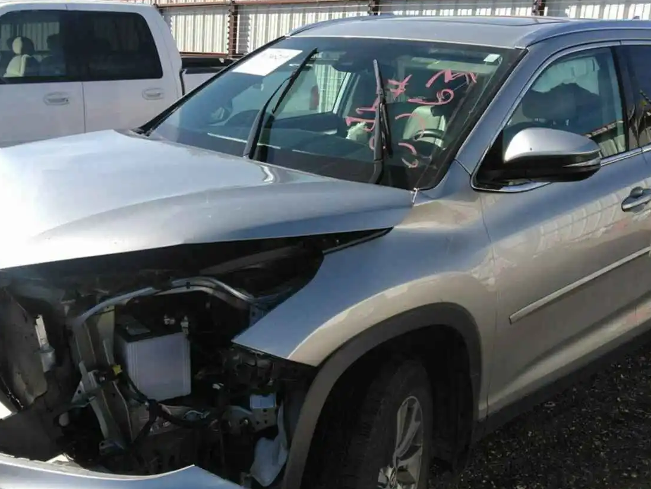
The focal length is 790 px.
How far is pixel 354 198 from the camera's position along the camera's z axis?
2537 millimetres

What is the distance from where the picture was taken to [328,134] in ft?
10.4

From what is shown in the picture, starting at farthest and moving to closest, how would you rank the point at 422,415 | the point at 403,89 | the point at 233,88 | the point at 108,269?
1. the point at 233,88
2. the point at 403,89
3. the point at 422,415
4. the point at 108,269

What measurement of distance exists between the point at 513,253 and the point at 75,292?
151 cm

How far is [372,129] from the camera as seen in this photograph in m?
3.04

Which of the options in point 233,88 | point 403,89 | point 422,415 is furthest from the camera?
point 233,88

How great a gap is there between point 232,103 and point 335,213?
57.2 inches

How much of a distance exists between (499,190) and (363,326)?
88 centimetres

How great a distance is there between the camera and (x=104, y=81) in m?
7.23

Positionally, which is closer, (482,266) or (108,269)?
(108,269)

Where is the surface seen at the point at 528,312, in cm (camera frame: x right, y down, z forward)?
(77, 25, 298)

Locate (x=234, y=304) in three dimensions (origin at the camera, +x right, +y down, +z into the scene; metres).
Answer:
(-0.25, 0.17, 2.21)

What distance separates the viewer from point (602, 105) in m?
3.56

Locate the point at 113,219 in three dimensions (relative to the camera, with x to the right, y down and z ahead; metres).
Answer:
(-0.60, -0.07, 2.26)

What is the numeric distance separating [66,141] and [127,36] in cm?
435

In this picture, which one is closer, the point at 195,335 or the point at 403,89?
the point at 195,335

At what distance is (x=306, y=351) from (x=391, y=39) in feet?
5.92

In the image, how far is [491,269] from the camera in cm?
276

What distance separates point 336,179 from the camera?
279 cm

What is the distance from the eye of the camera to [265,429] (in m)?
2.21

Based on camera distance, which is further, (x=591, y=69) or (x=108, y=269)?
(x=591, y=69)

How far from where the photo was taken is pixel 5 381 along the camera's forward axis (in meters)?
2.31

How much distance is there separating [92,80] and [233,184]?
16.6 feet
